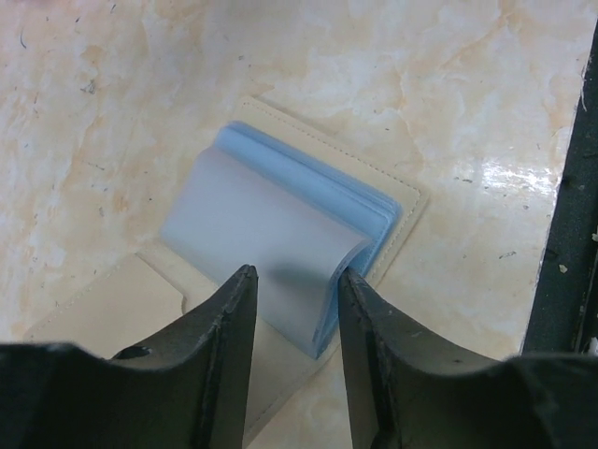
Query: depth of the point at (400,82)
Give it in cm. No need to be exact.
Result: 18 centimetres.
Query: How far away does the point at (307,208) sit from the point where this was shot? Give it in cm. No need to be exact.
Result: 16 centimetres.
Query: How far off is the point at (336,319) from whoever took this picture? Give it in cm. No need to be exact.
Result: 9 centimetres.
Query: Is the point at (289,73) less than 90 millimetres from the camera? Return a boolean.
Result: False
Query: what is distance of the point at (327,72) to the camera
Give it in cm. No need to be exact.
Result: 19 centimetres.
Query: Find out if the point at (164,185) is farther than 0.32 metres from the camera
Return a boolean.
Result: False
